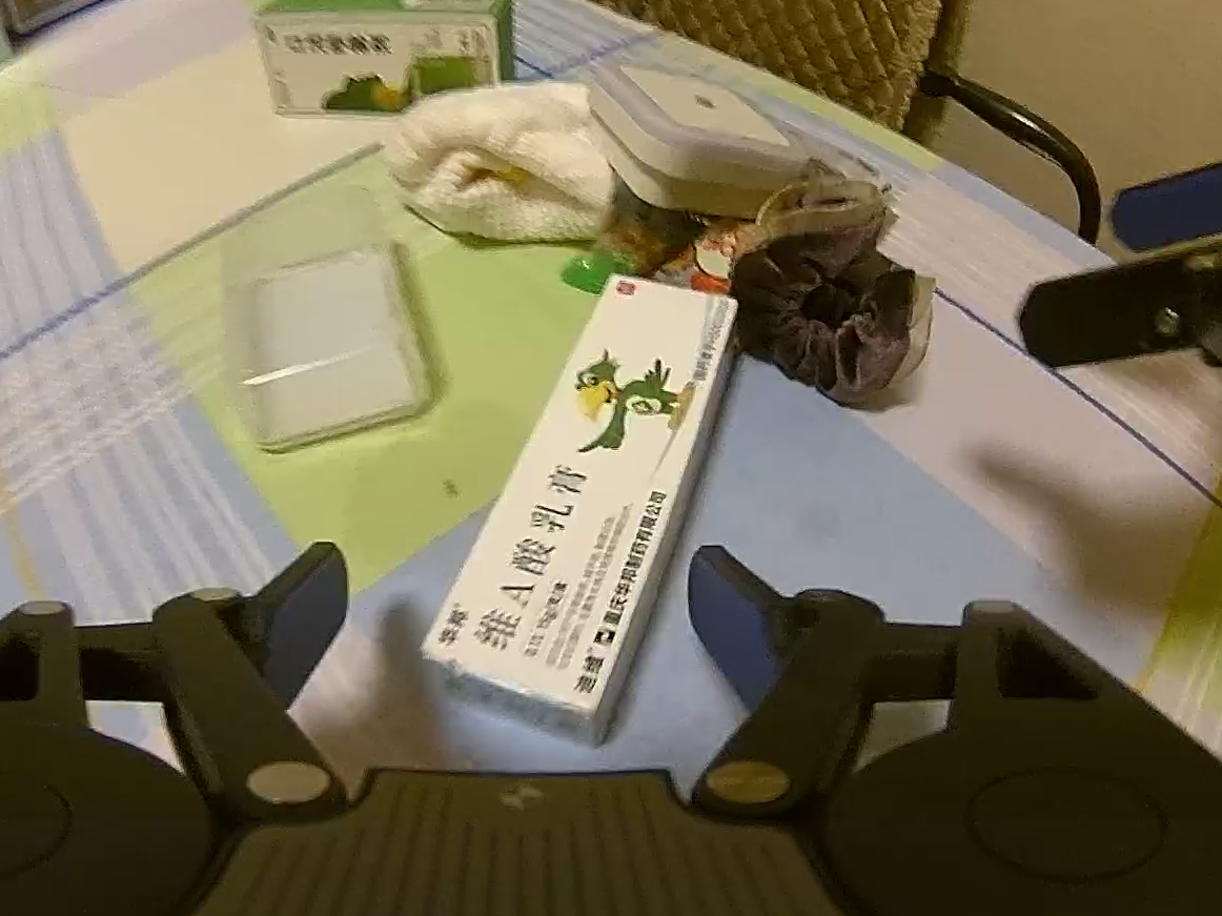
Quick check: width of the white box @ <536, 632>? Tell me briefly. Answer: Around 4.0 centimeters, I'd say.
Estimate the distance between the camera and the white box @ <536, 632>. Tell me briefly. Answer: Its depth is about 15.6 centimeters.
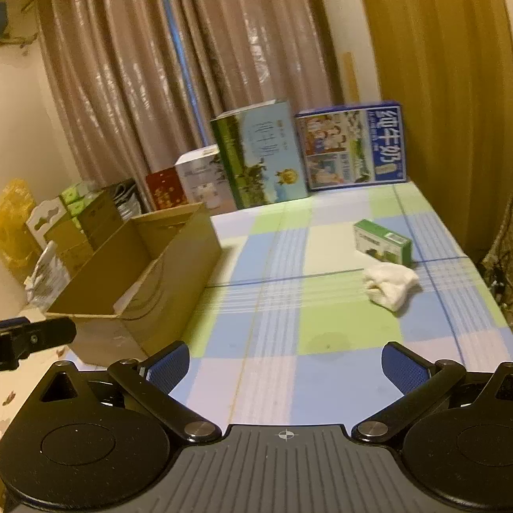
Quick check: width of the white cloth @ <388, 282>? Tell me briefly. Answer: Around 7.5 centimeters, I'd say.
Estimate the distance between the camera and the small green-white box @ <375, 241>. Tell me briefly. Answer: Its depth is about 50.4 centimeters.
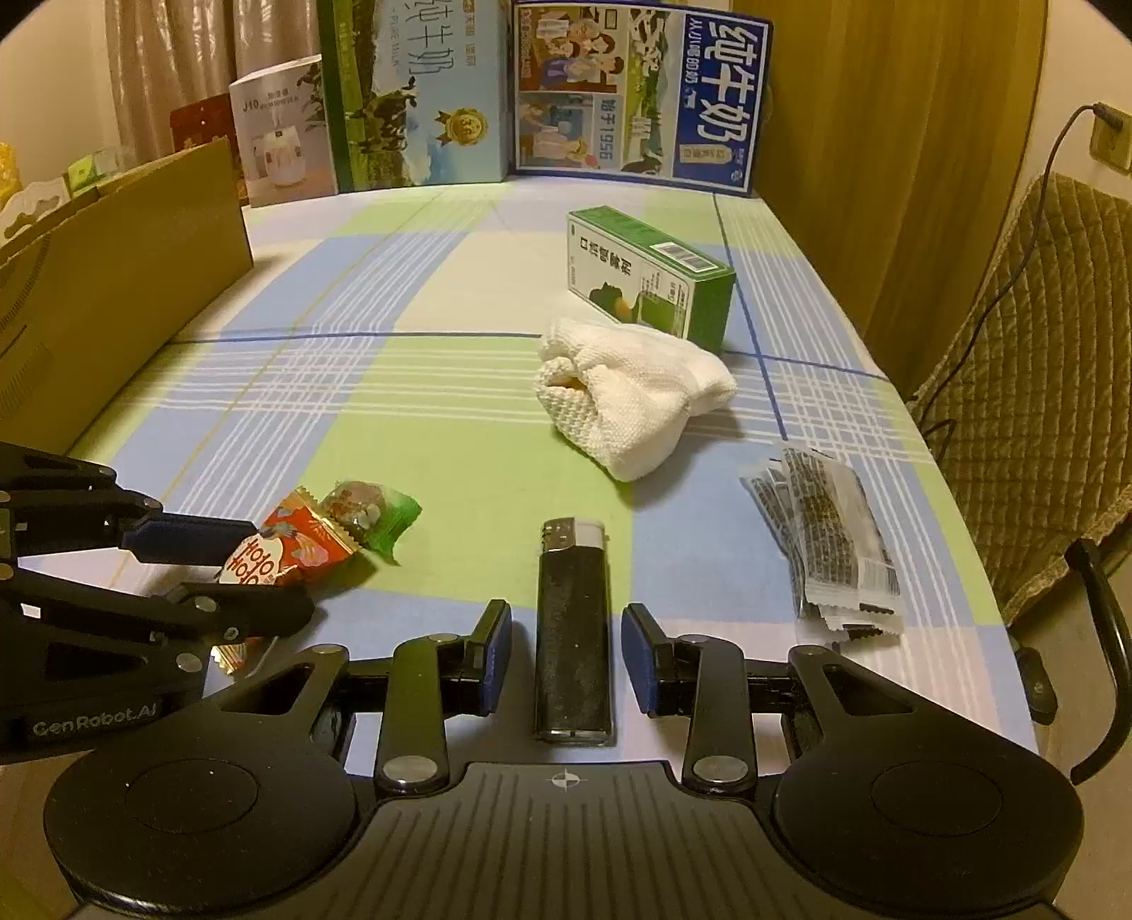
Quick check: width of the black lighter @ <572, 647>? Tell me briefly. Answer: Around 2.3 centimeters, I'd say.
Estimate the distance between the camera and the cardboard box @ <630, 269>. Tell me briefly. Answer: Its depth is about 27.4 centimeters.
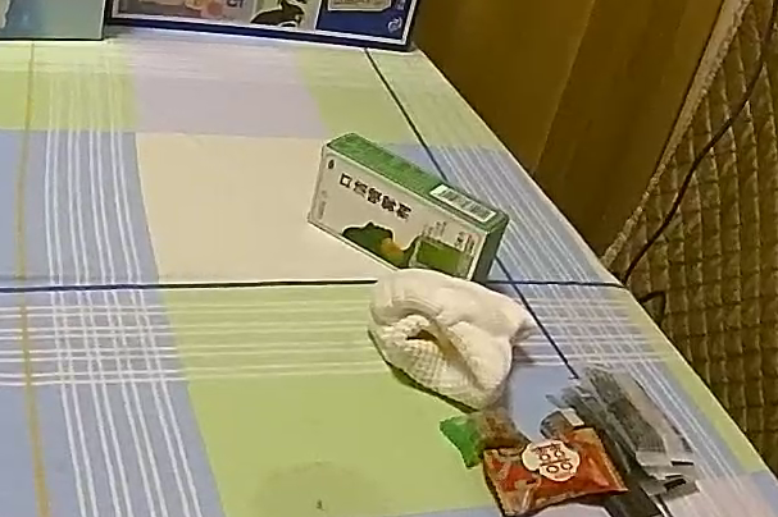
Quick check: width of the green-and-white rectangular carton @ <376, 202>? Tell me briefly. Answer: Around 5.9 centimeters, I'd say.
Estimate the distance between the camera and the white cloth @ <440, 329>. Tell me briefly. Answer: Its depth is about 48.2 centimeters.
